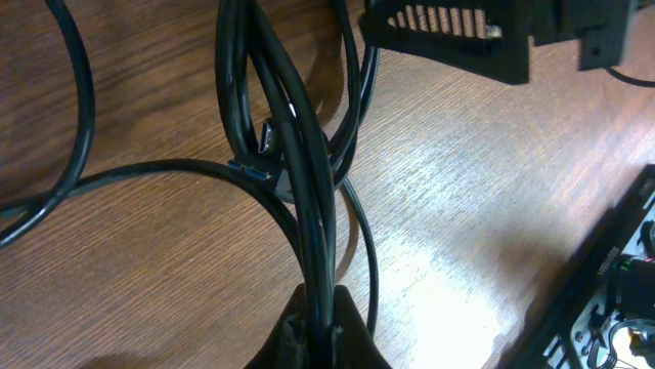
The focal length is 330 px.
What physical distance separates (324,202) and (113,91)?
138 mm

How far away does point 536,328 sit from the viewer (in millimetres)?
322

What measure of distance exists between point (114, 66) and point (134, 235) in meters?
0.08

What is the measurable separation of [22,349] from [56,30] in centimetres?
14.3

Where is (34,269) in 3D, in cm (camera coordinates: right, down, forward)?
(-13.1, 3.7, 14.7)

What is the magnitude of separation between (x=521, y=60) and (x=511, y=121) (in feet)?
0.62

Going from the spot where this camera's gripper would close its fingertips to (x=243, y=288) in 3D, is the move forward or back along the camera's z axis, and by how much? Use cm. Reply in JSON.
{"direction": "forward", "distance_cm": 9.5}

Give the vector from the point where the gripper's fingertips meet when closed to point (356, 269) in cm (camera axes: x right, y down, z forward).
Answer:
(2.0, 2.3, 13.0)

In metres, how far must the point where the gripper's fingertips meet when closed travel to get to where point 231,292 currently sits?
0.11

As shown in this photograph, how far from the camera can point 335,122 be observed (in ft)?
0.71

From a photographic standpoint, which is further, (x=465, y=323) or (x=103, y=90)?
(x=465, y=323)

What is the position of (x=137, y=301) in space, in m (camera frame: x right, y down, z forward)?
(-0.096, 0.058, 0.166)

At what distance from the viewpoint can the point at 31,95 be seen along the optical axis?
0.15 metres

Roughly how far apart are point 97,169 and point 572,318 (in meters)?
0.40

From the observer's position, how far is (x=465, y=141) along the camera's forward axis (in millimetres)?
272

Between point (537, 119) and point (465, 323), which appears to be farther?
point (537, 119)

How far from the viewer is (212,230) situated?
0.18m

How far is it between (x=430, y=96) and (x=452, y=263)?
13.4 cm

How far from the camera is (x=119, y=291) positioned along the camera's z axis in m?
0.16

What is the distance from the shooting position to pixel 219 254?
184 millimetres

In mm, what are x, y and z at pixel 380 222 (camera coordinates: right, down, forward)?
(36, 26, 234)

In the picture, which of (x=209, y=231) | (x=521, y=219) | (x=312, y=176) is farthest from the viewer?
(x=521, y=219)

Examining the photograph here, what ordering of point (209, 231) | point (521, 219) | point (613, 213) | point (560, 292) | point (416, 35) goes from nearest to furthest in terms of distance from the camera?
point (416, 35)
point (209, 231)
point (521, 219)
point (560, 292)
point (613, 213)

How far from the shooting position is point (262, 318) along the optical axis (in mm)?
196

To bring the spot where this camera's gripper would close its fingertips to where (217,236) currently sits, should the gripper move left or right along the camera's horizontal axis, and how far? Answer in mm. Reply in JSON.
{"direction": "left", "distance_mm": 60}

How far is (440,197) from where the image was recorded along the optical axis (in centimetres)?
26.0

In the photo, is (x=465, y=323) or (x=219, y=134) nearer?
(x=219, y=134)
